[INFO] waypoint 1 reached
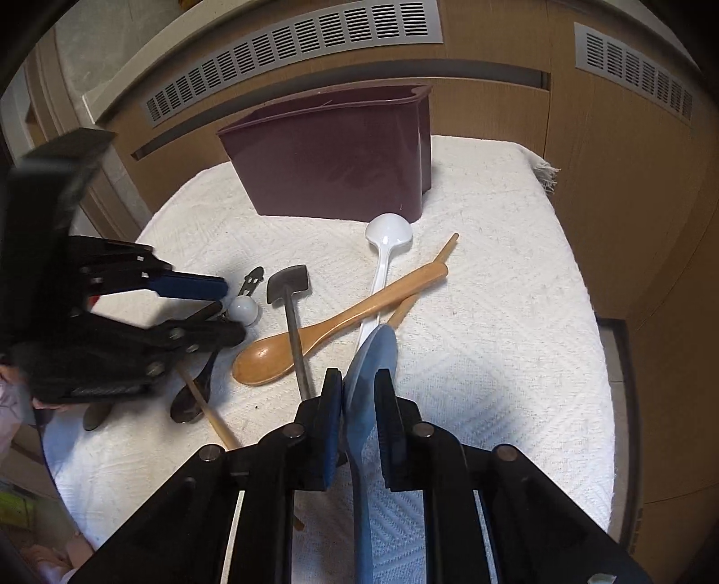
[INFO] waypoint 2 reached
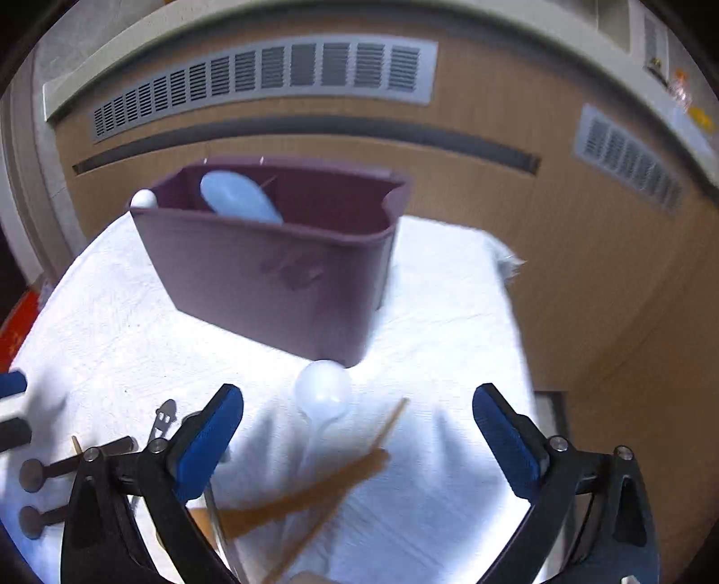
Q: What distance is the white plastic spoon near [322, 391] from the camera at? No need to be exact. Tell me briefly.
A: About 16 cm from the camera.
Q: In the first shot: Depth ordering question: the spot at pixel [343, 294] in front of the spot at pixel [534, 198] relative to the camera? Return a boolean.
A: True
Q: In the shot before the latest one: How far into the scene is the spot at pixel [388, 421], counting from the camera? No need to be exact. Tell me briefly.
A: Close to 8 cm.
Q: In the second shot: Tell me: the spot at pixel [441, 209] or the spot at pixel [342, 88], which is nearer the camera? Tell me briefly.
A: Should be the spot at pixel [342, 88].
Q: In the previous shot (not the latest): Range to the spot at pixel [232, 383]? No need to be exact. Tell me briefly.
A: Maybe 16 cm.
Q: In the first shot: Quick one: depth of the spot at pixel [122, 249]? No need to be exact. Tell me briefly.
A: Looks like 13 cm.
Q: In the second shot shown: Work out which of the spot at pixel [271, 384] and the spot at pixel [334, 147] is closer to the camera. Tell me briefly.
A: The spot at pixel [271, 384] is the nearer one.
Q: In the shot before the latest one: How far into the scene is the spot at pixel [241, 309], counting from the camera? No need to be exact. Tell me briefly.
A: I'd say 18 cm.
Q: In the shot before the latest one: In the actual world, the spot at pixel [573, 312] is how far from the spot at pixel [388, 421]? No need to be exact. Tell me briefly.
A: Estimated: 15 cm.
